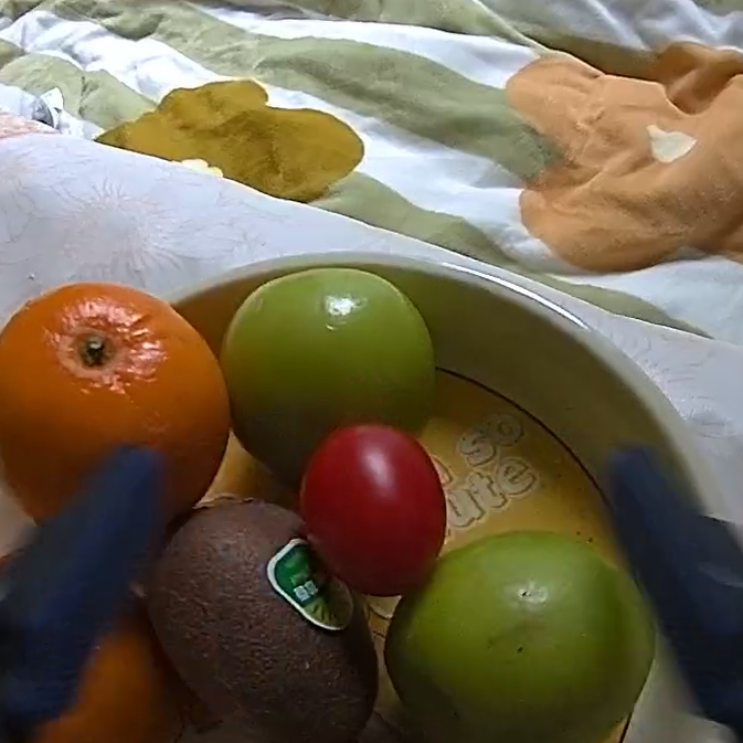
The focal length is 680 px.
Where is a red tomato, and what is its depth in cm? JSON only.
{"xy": [368, 503], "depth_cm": 11.9}
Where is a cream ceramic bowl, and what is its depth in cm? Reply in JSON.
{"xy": [540, 399], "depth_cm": 17.4}
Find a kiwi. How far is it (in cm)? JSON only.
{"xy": [269, 672], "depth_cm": 11.0}
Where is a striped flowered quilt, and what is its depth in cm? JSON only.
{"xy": [736, 95], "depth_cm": 47.7}
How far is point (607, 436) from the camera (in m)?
0.158
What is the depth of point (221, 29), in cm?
69.7
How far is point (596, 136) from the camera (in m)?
0.491
